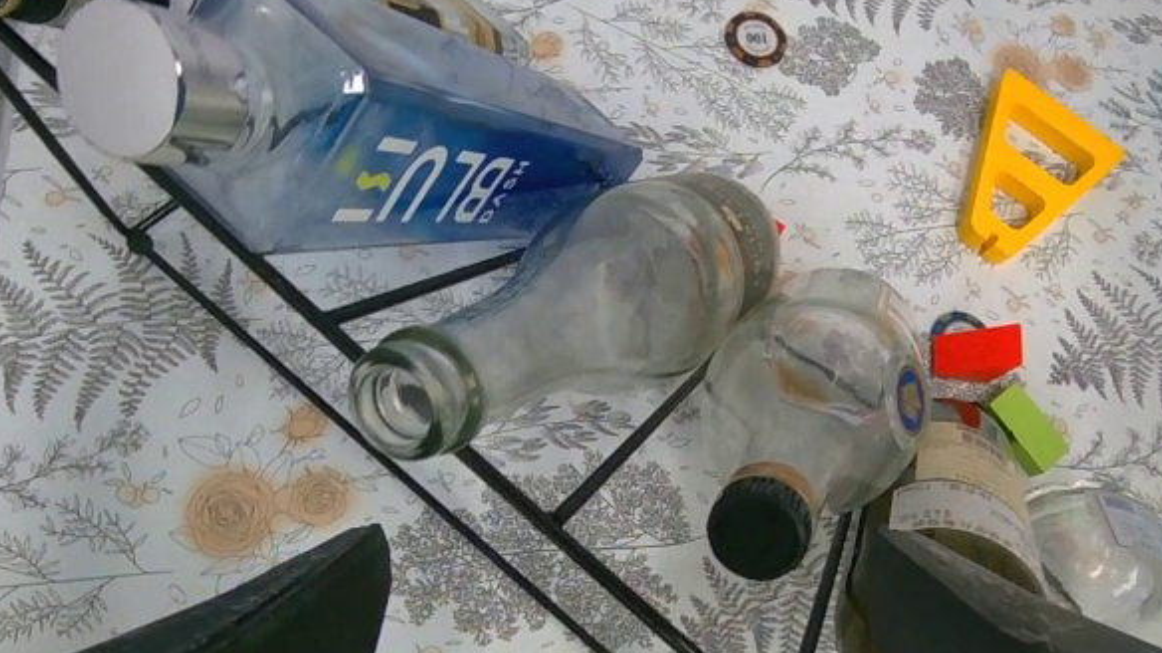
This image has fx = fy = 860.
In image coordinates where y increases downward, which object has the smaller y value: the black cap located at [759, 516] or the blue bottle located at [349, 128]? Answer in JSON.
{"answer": "the blue bottle"}

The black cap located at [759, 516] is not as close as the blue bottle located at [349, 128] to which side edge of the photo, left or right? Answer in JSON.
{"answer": "left"}

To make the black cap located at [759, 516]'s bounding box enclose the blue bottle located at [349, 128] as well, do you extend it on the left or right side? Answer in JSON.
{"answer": "left"}

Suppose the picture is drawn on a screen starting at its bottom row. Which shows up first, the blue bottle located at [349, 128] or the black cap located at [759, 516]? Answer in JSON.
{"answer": "the black cap"}

